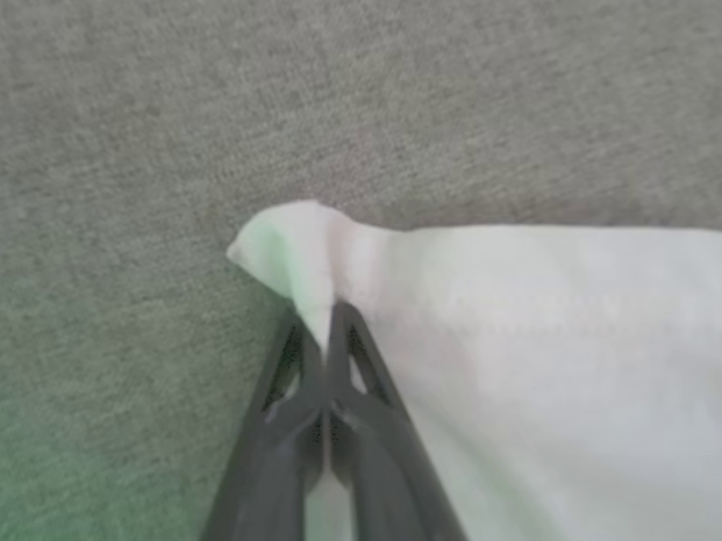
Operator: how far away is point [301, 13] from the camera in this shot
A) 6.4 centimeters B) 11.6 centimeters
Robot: B
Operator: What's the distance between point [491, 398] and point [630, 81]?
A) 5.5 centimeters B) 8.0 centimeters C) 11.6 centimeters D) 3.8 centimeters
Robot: B
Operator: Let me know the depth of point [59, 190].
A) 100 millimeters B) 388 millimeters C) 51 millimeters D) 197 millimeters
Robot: A
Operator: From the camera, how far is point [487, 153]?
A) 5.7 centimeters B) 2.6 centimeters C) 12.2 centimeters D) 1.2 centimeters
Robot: C
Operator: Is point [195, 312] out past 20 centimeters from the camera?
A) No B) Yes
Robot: A
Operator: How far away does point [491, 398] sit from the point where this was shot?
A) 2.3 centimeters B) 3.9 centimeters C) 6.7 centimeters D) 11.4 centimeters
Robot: D
